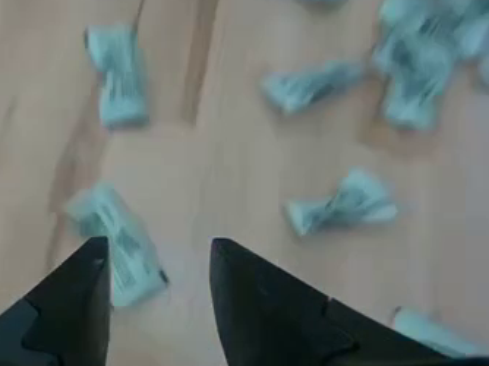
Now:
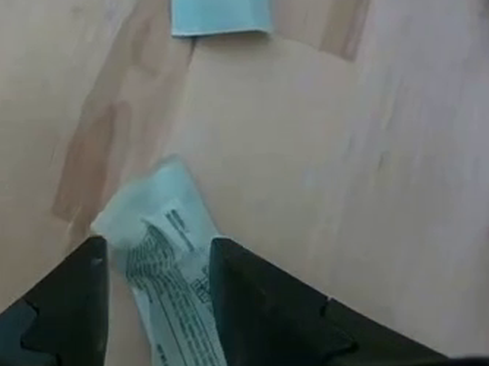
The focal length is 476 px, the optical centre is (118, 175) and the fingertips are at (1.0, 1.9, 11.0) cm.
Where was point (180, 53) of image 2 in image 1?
[105, 135]
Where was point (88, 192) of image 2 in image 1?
[63, 202]
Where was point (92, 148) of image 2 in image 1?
[64, 181]
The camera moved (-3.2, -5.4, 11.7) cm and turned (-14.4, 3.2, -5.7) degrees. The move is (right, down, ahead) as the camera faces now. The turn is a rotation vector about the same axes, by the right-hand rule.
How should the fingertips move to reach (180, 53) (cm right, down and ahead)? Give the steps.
In image 1: (105, 135)
Lens distortion: small
Corrected for the turn = (105, 135) rotated by (14.4, -3.2, 5.7) degrees = (87, 6)
Disparity in x = 87 - 180 = -93 px
Pixels from centre = 87 - 118 = -31 px
Depth = (focal length · move right - pixels from centre · move ahead) / disparity = (476 · (-3.2) - (-31) · 11.7) / (-93) = (-1523.2 - (-362.7)) / (-93) = -1160.5 / (-93) = 12.5 cm
Right of the camera = (x - centre x) · depth / focal length = (180 - 118) · 12.5 / 476 = 1.6 cm
Down from the camera = (y - centre y) · depth / focal length = (53 - 175) · 12.5 / 476 = -3.2 cm
Offset = (right, down, depth) - fingertips = (1.6, -3.2, 12.5) - (1.0, 1.9, 11.0) = (0.6, -5.1, 1.5) cm
Is that point where the fingertips would close? no
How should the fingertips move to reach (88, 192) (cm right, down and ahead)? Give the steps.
In image 1: (63, 202)
Lens distortion: small
Corrected for the turn = (63, 202) rotated by (14.4, -3.2, 5.7) degrees = (38, 74)
Disparity in y = 74 - 192 = -118 px
Pixels from centre = 74 - 175 = -101 px
Depth = (focal length · move down - pixels from centre · move ahead) / disparity = (476 · (-5.4) - (-101) · 11.7) / (-118) = (-2570.4 - (-1181.7)) / (-118) = -1388.7 / (-118) = 11.8 cm
Right of the camera = (x - centre x) · depth / focal length = (88 - 118) · 11.8 / 476 = -0.7 cm
Down from the camera = (y - centre y) · depth / focal length = (192 - 175) · 11.8 / 476 = 0.4 cm
Offset = (right, down, depth) - fingertips = (-0.7, 0.4, 11.8) - (1.0, 1.9, 11.0) = (-1.7, -1.5, 0.8) cm
Is that point where the fingertips would close? maybe
